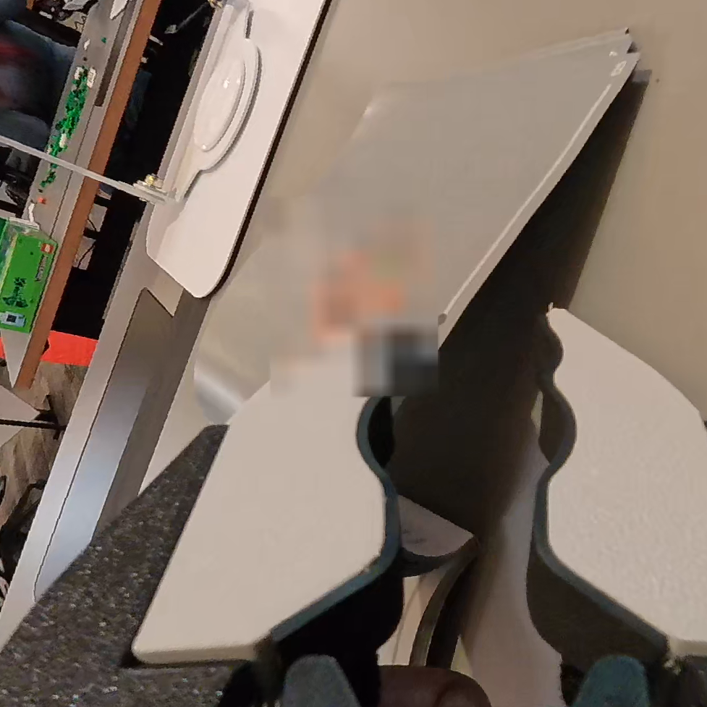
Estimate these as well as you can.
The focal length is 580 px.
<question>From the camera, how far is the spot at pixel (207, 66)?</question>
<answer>Measured from the camera, the spot at pixel (207, 66) is 45.7 centimeters away.</answer>
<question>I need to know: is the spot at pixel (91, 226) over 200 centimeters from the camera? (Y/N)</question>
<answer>N</answer>
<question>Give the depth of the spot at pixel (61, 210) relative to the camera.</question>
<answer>The spot at pixel (61, 210) sits 161.2 centimeters from the camera.</answer>
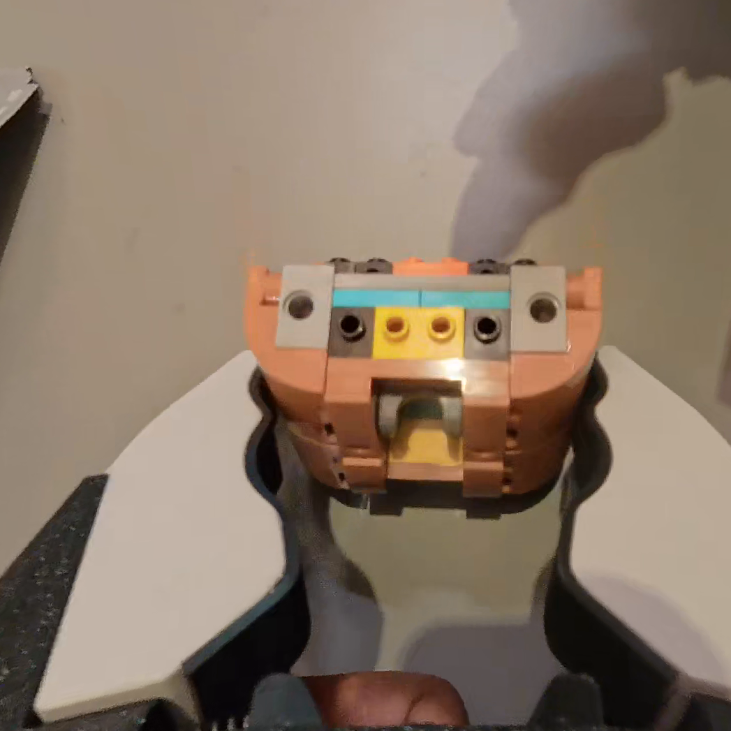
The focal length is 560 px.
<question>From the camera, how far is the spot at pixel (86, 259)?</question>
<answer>Measured from the camera, the spot at pixel (86, 259) is 17.3 centimeters away.</answer>
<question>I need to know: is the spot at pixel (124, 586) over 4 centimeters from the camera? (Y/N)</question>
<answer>Y</answer>
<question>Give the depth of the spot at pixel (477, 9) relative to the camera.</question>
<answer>The spot at pixel (477, 9) sits 17.2 centimeters from the camera.</answer>
